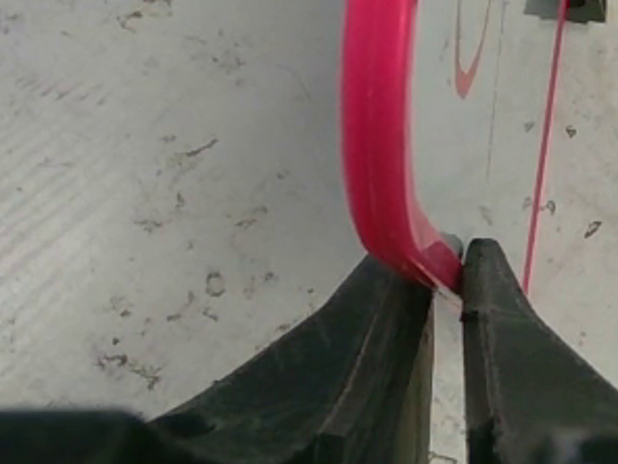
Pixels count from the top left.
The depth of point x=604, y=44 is forty centimetres.
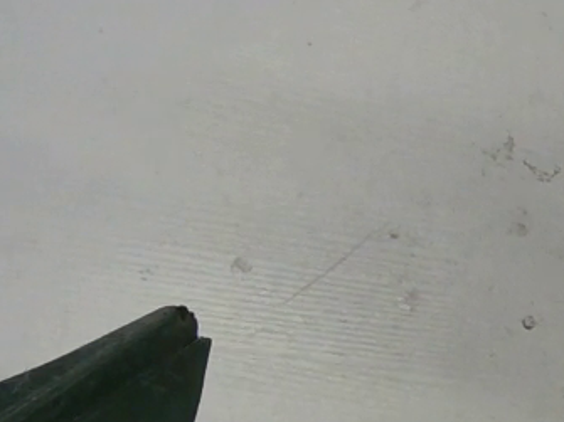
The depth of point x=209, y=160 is thirty-five centimetres.
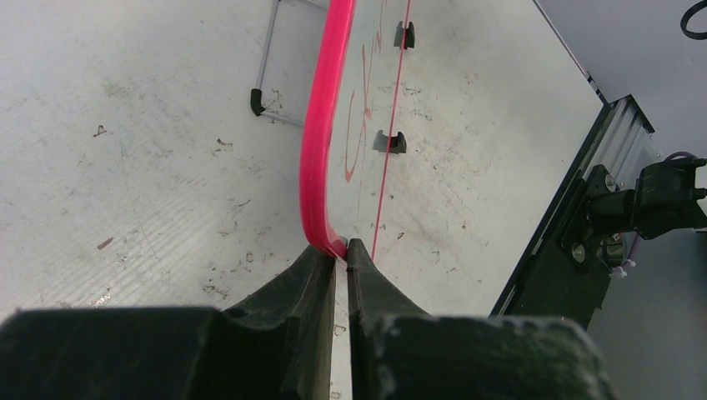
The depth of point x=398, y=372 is three centimetres.
